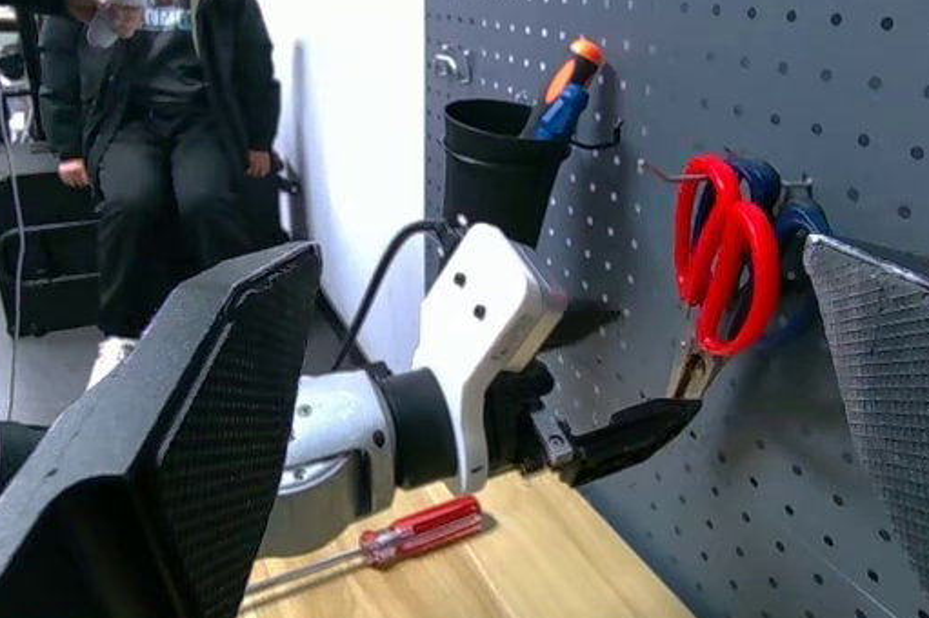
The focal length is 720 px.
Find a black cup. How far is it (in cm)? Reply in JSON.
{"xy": [499, 173], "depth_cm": 43.4}
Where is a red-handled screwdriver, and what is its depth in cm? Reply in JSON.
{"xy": [451, 522], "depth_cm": 49.6}
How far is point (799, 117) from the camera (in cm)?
33.6
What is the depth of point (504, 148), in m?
0.43
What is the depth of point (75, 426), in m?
0.06
